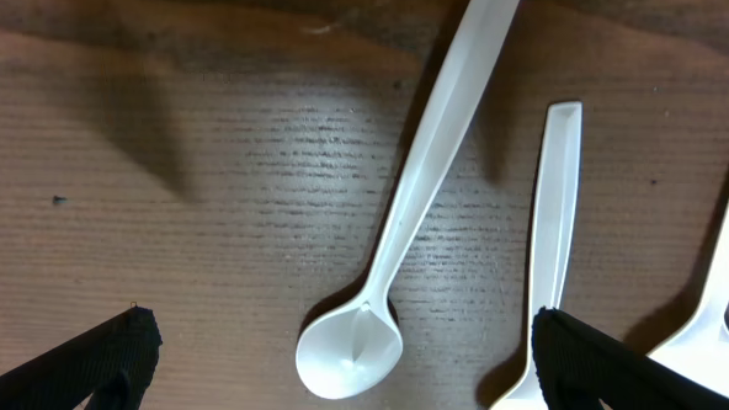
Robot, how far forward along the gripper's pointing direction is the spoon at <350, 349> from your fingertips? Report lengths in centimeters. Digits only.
3.5
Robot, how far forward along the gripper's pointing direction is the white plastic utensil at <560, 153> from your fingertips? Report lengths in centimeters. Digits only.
2.9
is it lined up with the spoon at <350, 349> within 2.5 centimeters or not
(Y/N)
N
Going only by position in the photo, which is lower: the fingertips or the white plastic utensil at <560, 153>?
the fingertips
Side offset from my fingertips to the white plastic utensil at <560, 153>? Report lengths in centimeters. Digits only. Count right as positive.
6.0
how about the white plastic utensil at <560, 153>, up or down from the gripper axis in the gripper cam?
up
